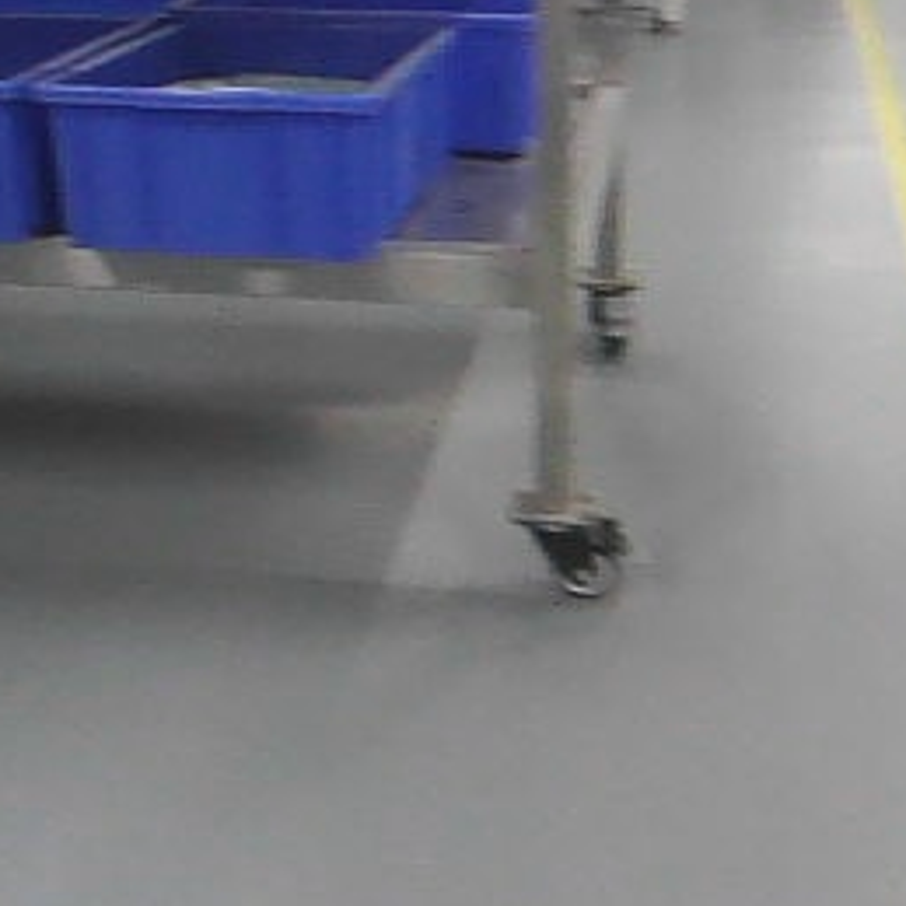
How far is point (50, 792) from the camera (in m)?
1.596
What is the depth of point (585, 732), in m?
1.675
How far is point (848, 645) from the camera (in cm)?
184.5
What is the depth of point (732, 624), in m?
1.845
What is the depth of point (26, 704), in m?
1.721
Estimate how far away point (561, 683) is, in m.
1.759
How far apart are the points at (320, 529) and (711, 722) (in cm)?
58.3
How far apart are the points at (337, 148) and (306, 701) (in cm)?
55.5
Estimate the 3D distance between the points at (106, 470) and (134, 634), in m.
0.458
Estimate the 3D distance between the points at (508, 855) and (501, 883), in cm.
3.4
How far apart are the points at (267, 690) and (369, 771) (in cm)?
18.5
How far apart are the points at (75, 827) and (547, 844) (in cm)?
42.5
